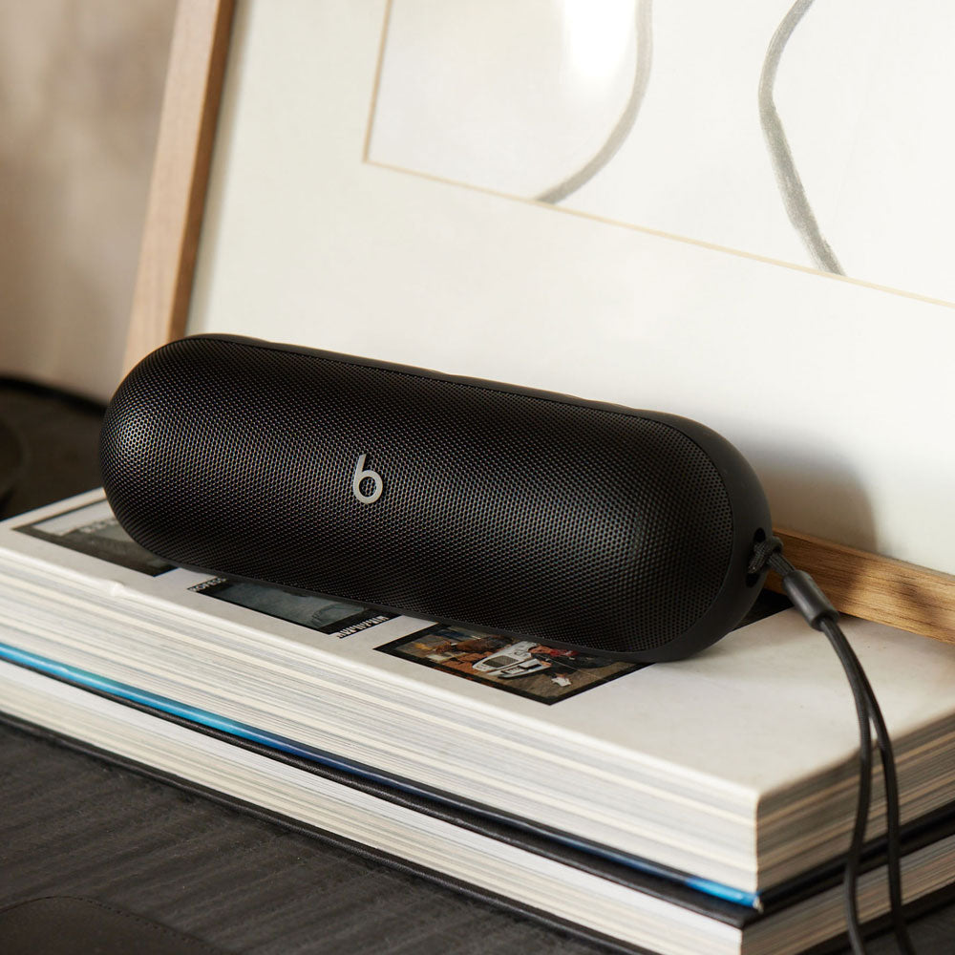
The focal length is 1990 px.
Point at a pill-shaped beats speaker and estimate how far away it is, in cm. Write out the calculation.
Position in the image: (435, 498)
Endpoints: (105, 431), (745, 555)
Size in pixels = sqrt((745 - 105)^2 + (555 - 431)^2) = 652 px
Actual size ≈ 20.3 cm
Distance = focal length * actual size / size in pixels = 1990 * 20.3 / 652 = 62.0 cm
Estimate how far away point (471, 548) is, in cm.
61.0
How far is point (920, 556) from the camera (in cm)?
64.6
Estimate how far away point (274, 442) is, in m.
0.636
